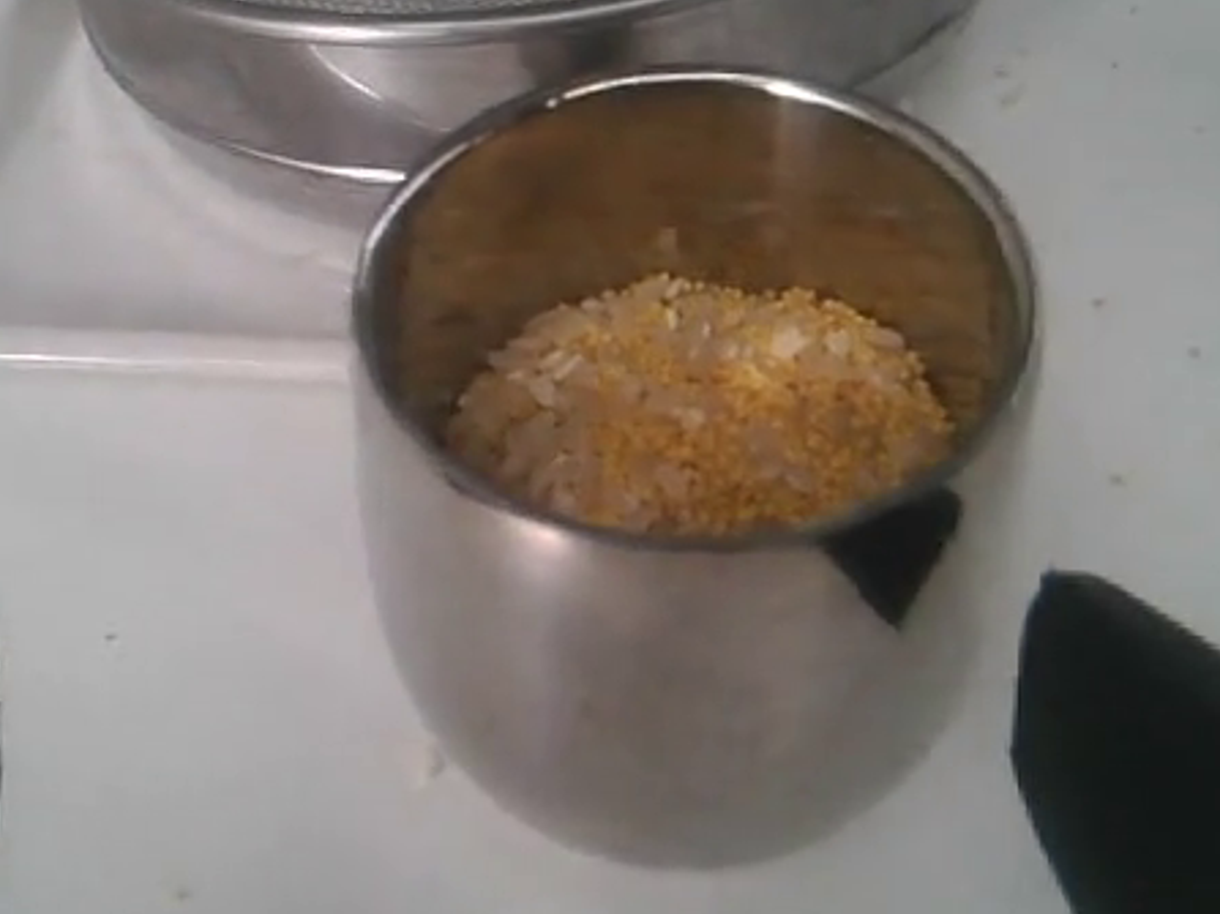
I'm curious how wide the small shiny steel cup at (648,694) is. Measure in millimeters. The small shiny steel cup at (648,694): about 58 mm.
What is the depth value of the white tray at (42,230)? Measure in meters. Somewhere near 0.257 m.
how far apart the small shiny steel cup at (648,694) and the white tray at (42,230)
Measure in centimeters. It's about 17.4 cm.
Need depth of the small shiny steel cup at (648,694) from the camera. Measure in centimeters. Approximately 12.4 cm.
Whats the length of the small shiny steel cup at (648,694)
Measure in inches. Roughly 3.4 in.
